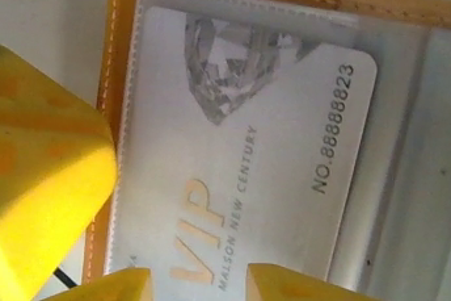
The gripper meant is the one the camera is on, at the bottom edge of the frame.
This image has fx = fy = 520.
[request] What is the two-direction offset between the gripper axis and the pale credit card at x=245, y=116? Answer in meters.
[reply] right 0.010 meters / up 0.022 meters
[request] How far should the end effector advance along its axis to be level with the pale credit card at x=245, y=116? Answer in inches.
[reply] 1.0 inches
